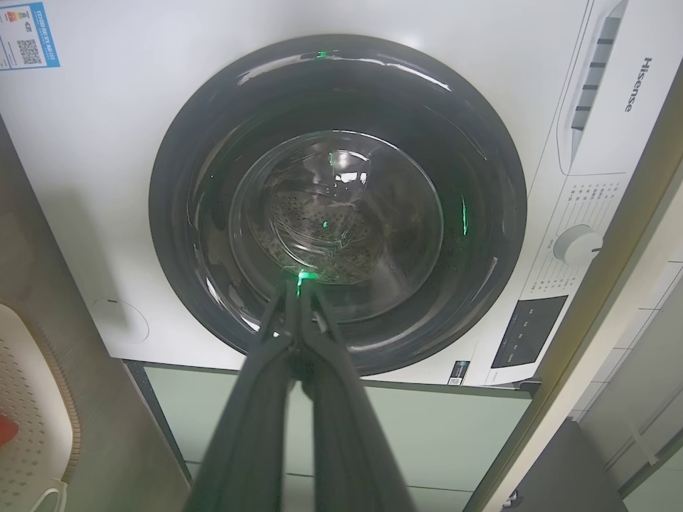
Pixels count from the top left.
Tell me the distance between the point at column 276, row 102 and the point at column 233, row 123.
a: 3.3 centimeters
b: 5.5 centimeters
b: 5.5 centimeters
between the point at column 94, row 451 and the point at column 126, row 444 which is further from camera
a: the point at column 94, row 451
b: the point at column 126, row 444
b: the point at column 126, row 444
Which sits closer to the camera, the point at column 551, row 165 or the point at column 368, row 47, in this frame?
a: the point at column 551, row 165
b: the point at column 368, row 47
b: the point at column 368, row 47
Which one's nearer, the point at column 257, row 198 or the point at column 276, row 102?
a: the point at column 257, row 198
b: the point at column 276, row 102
b: the point at column 276, row 102
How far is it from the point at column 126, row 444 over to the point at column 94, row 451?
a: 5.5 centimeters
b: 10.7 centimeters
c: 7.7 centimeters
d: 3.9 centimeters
b: 10.7 centimeters
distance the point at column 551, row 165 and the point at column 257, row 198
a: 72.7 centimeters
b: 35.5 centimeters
b: 35.5 centimeters
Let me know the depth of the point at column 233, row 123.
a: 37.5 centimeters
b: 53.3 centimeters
a: 37.5 centimeters
